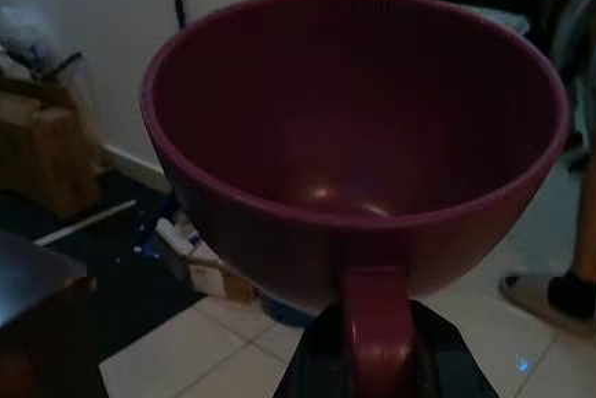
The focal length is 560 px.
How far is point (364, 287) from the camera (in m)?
0.095
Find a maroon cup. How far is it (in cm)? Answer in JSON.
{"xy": [354, 143], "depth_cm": 17.4}
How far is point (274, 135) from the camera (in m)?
0.167
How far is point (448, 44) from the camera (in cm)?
14.6
